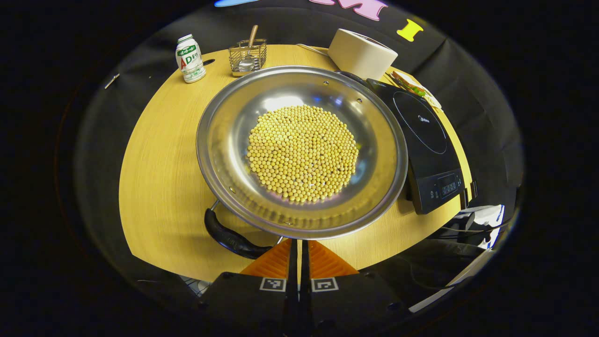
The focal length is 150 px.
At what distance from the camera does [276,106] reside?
0.211 m

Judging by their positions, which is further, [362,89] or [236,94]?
[362,89]

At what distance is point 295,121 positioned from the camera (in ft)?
0.692

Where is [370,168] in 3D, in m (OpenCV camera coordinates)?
(0.101, -0.006, 0.192)

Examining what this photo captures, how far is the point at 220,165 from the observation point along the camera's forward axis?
0.146 meters

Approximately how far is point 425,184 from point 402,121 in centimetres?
13.8

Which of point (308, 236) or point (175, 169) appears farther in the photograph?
point (175, 169)

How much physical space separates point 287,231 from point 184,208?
0.552 ft

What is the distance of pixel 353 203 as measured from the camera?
0.166m

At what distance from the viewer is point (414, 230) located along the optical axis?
0.210m

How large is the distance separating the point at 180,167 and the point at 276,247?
7.98 inches

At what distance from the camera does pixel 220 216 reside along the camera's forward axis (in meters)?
0.177

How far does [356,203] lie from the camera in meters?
0.163

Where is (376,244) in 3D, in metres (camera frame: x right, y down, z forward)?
(0.130, 0.134, 0.194)

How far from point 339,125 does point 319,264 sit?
0.212 metres

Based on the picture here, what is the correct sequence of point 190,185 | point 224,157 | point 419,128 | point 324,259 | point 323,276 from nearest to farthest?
point 323,276 < point 324,259 < point 224,157 < point 190,185 < point 419,128

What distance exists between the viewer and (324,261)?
0.301ft

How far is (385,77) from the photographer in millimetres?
367

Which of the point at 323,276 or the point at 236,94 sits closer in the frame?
the point at 323,276

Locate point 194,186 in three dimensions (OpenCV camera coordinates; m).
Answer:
(-0.152, 0.025, 0.183)

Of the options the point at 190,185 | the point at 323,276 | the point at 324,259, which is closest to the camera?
the point at 323,276

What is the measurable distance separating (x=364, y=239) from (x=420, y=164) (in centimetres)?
17.3

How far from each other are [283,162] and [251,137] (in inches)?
2.33
